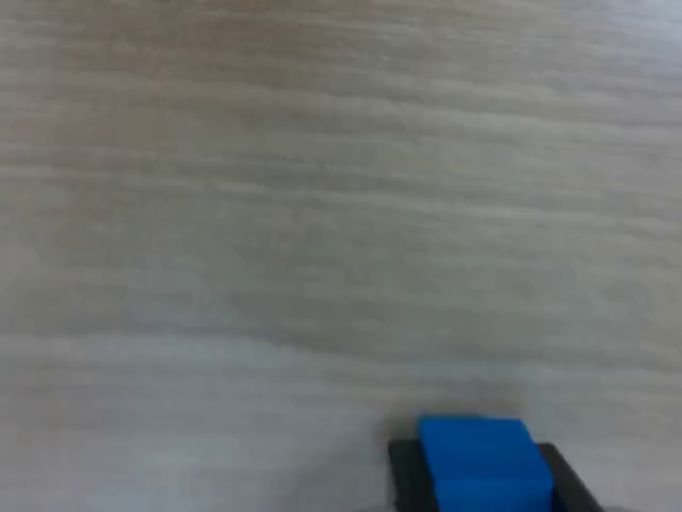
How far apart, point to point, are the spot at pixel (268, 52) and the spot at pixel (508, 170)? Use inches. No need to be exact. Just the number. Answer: 2
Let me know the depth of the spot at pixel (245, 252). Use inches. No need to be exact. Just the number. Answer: 6
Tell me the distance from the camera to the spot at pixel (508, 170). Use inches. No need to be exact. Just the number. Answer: 6
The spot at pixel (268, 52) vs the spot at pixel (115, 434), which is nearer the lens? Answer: spot at pixel (268, 52)
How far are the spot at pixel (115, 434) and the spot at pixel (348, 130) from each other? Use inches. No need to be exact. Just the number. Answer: 4
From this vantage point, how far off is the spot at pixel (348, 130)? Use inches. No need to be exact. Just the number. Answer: 6
